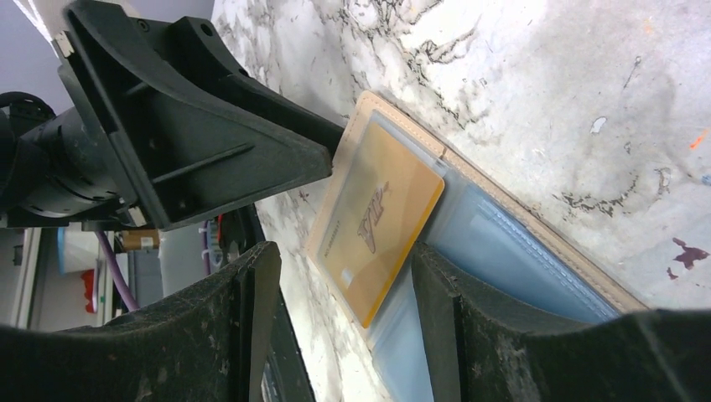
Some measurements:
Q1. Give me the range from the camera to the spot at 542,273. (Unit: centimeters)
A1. 11.1 centimeters

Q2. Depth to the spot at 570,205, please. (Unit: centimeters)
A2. 10.5 centimeters

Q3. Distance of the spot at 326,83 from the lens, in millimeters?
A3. 224 millimeters

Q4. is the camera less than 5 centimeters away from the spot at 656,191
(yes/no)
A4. no

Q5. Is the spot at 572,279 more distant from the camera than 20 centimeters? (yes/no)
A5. no

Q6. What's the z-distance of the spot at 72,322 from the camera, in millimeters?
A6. 2073 millimeters

